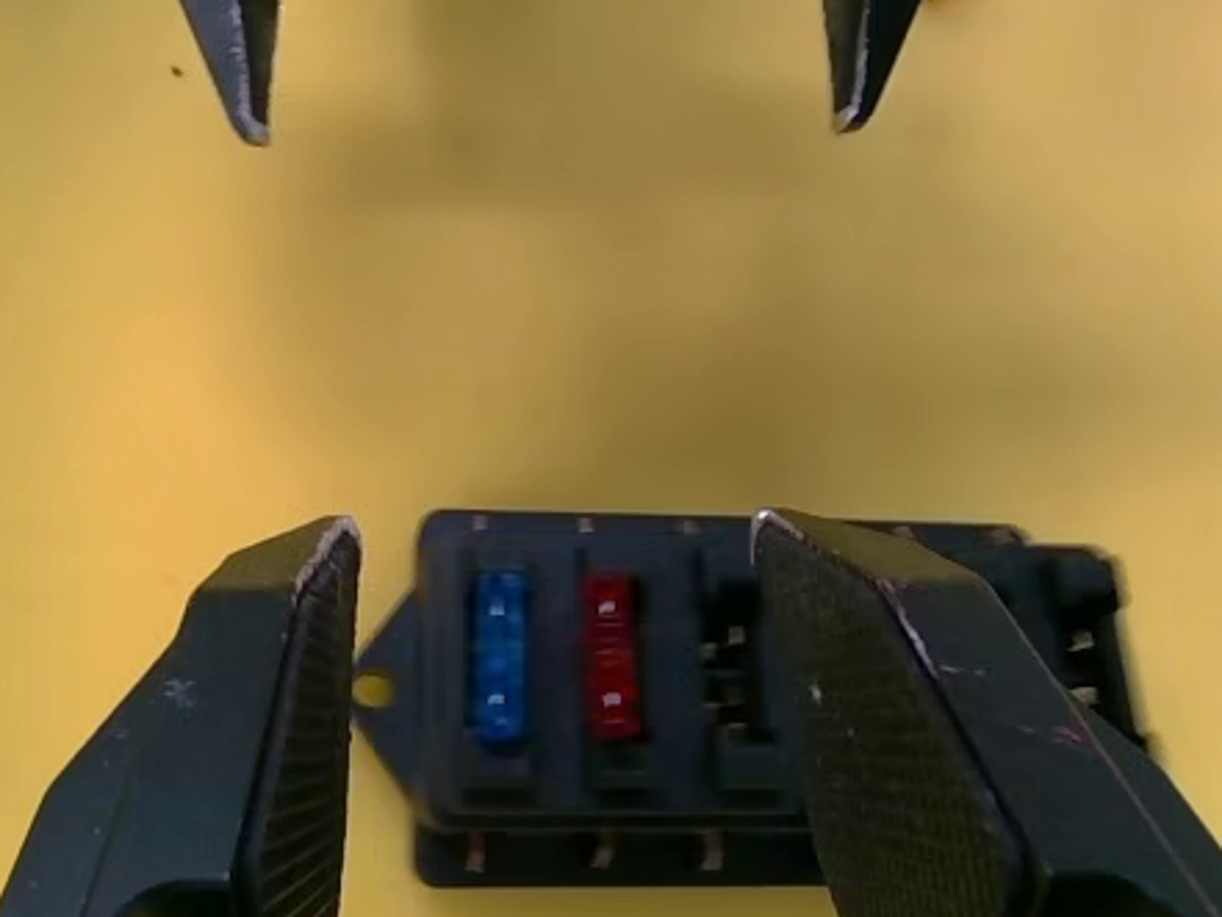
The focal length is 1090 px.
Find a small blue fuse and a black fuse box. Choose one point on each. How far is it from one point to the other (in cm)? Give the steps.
Small blue fuse: at (497, 652), depth ≈ 13.2 cm
Black fuse box: at (569, 696), depth ≈ 13.4 cm
Offset across the image ≈ 1.1 cm
Depth offset = 13.4 − 13.2 = 0.2 cm
Total distance = √(offset across the image² + depth offset²) = √(1.1² + 0.2²) = 1.1 cm
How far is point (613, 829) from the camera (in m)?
0.136
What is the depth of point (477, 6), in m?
0.198
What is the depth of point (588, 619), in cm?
13.5
